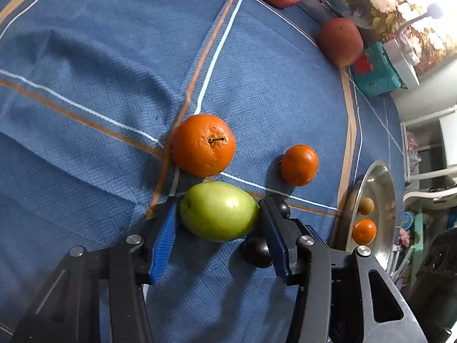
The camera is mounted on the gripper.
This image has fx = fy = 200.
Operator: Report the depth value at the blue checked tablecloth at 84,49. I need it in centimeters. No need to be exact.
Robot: I'd say 11 centimeters.
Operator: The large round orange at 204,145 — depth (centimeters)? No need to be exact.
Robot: The large round orange at 204,145 sits about 11 centimeters away.
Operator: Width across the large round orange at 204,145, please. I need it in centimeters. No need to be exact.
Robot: My estimate is 4 centimeters.
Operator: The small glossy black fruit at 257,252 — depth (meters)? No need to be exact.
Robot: That's 0.13 meters.
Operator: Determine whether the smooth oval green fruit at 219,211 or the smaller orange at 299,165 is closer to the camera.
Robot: It's the smooth oval green fruit.
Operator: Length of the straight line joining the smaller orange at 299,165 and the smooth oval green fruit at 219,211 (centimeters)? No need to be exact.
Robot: Close to 8 centimeters.
